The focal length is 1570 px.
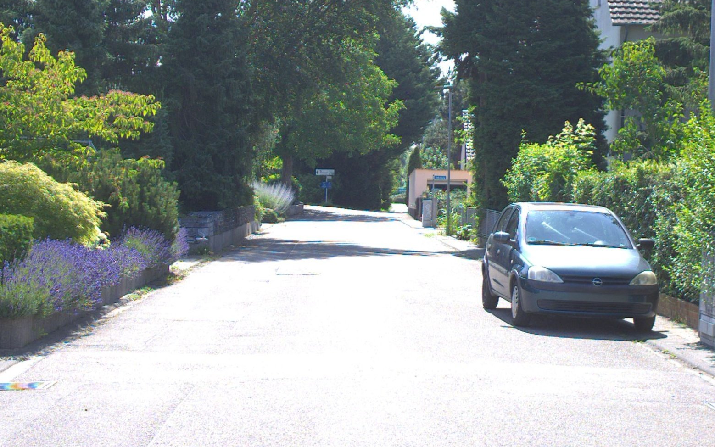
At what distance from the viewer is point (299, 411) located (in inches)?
420

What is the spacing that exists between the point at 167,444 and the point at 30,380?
10.8ft

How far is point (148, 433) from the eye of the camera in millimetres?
9705

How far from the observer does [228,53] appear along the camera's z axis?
39808 millimetres

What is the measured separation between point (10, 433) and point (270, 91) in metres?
35.4

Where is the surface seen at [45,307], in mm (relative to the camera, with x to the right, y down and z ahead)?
(-2820, 756, 14250)

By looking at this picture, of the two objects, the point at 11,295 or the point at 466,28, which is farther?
the point at 466,28

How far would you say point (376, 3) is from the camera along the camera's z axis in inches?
1777

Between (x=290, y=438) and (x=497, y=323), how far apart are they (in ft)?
28.2

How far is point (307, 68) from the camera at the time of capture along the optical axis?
141ft

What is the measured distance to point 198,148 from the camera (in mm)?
39373

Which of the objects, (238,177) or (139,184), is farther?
(238,177)

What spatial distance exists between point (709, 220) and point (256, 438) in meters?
8.83

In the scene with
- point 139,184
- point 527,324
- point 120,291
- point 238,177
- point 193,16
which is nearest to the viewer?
point 527,324

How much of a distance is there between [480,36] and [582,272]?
27.2 m

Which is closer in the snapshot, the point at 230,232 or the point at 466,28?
the point at 230,232

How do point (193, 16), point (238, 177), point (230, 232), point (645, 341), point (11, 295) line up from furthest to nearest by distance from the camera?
point (193, 16) → point (238, 177) → point (230, 232) → point (645, 341) → point (11, 295)

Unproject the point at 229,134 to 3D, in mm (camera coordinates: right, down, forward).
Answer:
(-3270, -2245, 40038)

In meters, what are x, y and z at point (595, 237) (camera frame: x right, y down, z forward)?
(2.97, 0.18, 19.57)

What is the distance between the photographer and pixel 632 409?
445 inches

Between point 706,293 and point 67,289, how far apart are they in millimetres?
6958

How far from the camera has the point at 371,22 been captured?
44969 mm

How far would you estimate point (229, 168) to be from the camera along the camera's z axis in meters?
39.7
